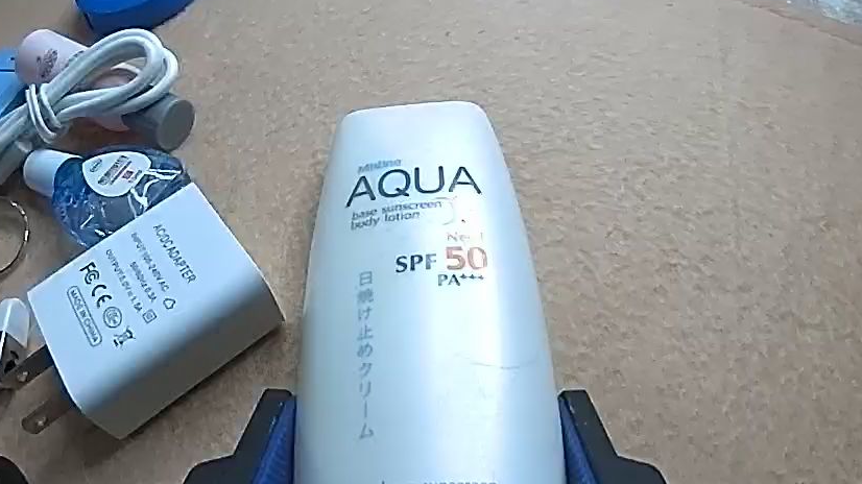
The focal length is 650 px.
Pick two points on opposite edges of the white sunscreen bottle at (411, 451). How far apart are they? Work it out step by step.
Actual span ≈ 4.4 cm
Endpoints: (295, 456), (561, 445)
Span in pixels = √((561 - 295)² + (456 - 445)²) = 266 px
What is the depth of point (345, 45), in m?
0.191
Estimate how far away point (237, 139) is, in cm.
17.2
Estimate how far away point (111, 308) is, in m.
0.118
